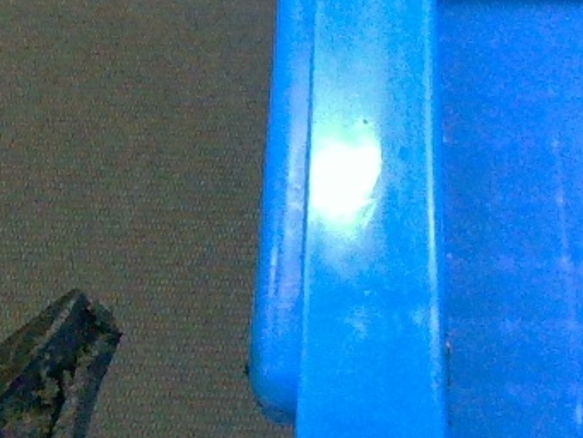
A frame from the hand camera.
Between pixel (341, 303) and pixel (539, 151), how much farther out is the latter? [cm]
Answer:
17.7 cm
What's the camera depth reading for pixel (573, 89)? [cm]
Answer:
26.1 cm
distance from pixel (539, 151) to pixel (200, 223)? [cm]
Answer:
12.8 cm
